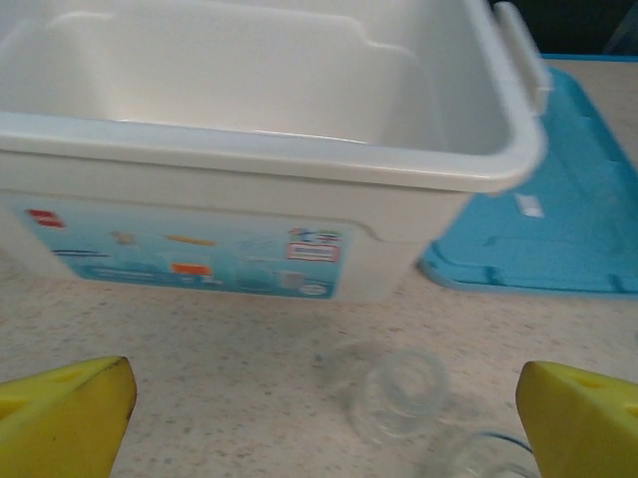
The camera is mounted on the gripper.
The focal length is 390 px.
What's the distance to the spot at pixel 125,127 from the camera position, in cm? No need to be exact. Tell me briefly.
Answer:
The spot at pixel 125,127 has a depth from the camera of 14 cm.
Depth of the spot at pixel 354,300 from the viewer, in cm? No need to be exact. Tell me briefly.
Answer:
The distance from the camera to the spot at pixel 354,300 is 29 cm.
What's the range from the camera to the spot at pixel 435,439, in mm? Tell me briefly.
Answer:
The depth of the spot at pixel 435,439 is 249 mm.
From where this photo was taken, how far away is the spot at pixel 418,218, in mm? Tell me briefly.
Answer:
The distance between the lens and the spot at pixel 418,218 is 187 mm.
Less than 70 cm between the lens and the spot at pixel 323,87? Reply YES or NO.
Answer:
YES
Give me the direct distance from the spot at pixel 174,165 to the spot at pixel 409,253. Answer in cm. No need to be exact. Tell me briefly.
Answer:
Between the spot at pixel 174,165 and the spot at pixel 409,253, the distance is 14 cm.
